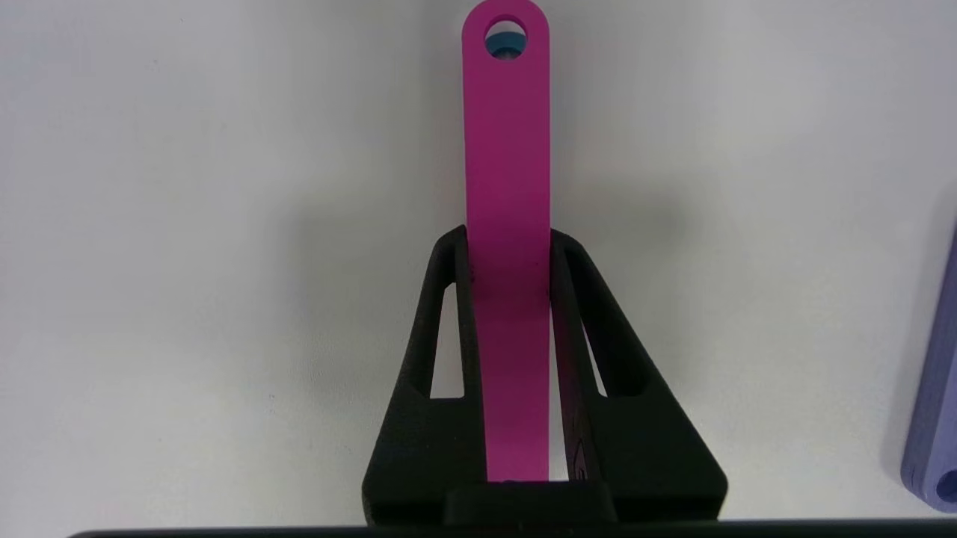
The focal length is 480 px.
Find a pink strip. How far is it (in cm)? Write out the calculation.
Pixel: (503, 83)
Edge pixels: (468, 240), (549, 240)
Size in pixels = 549 - 468 = 81 px
Actual size ≈ 1.8 cm
Distance from the camera = focal length * actual size / size in pixels = 480 * 1.8 / 81 = 10.7 cm
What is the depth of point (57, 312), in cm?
13.2
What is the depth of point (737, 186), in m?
0.126
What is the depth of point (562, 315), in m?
0.097
